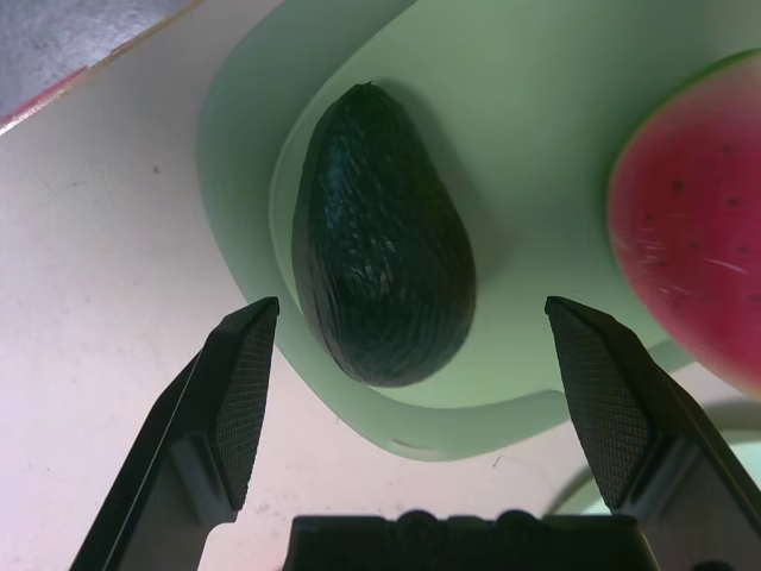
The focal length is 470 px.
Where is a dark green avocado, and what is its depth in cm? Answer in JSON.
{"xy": [381, 249], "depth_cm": 13.7}
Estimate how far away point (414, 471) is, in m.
0.226
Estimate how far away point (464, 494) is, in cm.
23.5
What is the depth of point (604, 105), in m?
0.161
